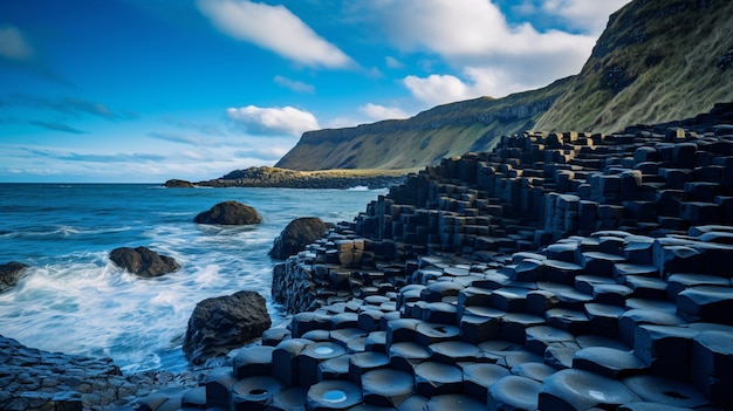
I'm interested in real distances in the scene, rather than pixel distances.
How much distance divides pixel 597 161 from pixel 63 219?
148ft

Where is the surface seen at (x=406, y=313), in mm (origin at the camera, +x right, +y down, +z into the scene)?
(638, 1701, 6254)

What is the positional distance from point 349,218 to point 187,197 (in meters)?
46.4

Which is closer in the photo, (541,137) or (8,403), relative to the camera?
(8,403)

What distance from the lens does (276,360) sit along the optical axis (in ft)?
17.6

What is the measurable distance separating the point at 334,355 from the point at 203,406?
1871 millimetres

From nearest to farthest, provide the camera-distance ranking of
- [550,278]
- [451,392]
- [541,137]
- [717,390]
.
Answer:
[717,390] < [451,392] < [550,278] < [541,137]

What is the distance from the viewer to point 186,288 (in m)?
16.6

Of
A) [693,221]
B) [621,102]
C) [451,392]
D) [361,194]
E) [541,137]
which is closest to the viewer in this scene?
[451,392]

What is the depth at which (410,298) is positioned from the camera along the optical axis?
6750mm

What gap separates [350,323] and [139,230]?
31.7m

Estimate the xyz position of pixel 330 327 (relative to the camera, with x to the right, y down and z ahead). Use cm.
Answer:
(-61, 208, 677)

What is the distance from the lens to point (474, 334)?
17.0ft

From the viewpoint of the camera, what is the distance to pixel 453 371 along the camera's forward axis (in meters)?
4.54

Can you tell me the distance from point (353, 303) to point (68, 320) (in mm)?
11347

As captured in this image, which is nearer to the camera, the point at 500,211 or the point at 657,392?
the point at 657,392

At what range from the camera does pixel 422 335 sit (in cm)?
520

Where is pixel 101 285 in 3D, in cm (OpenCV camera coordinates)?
(-1153, 346, 1722)

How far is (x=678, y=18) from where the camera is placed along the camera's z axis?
51.6 metres

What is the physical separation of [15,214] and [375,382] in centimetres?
5333

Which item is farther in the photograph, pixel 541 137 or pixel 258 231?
pixel 258 231

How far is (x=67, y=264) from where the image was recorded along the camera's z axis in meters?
20.1

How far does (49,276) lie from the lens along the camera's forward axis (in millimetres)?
17828
